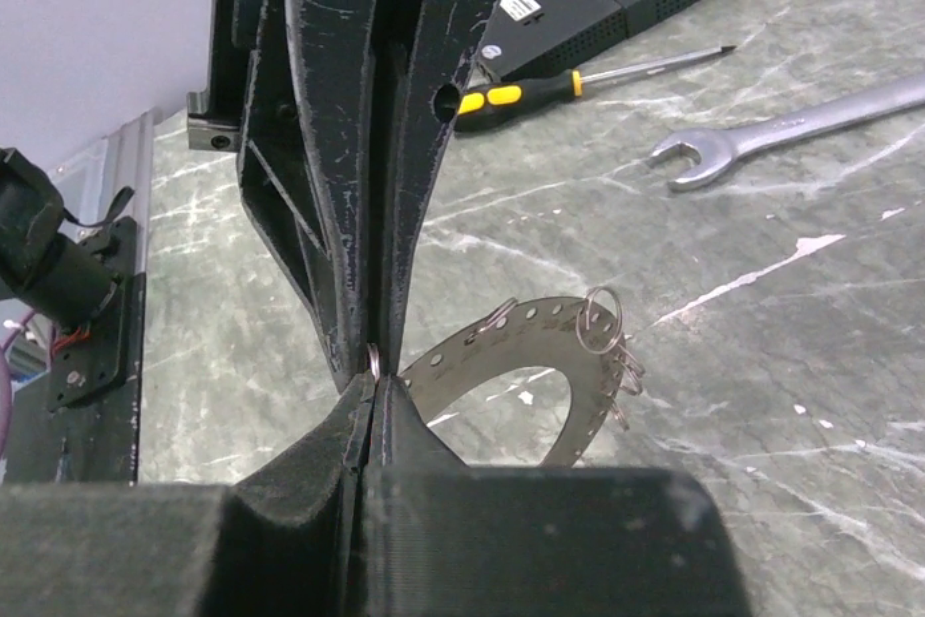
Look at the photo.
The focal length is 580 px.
Operator: distance left right from fingers to the wrench at (x=800, y=123)?
Robot: right 0.229 m
Operator: Compute the depth of the wrench at (x=800, y=123) in camera coordinates.
Robot: 0.322 m
